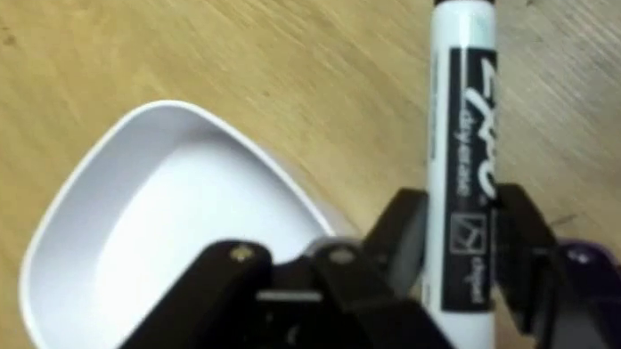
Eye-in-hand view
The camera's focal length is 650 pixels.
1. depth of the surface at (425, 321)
101 millimeters
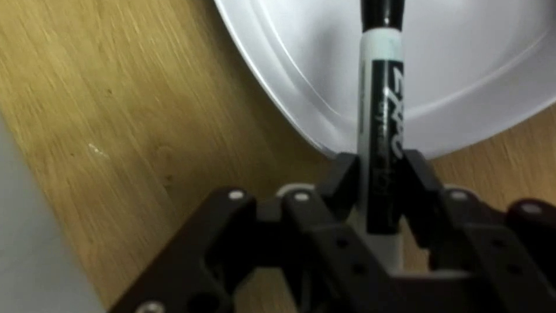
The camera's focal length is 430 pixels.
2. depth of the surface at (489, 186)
256 millimeters
